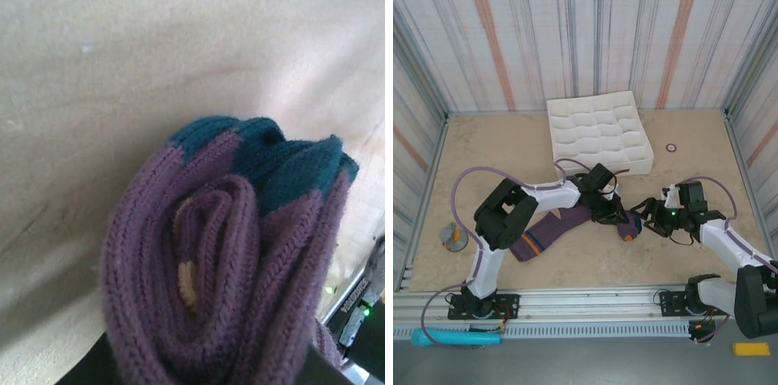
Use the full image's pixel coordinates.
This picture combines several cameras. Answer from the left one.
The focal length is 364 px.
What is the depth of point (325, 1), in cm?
12.6
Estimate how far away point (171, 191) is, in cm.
8.2
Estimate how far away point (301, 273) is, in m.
0.067
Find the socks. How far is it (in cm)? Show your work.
Position in the image: (217, 270)
Edge pixels: (103, 249), (326, 271)
Size in pixels = sqrt((326 - 103)^2 + (271 - 249)^2) = 224 px
Actual size: about 4.2 cm
Depth = focal length * actual size / size in pixels = 364 * 4.2 / 224 = 6.8 cm
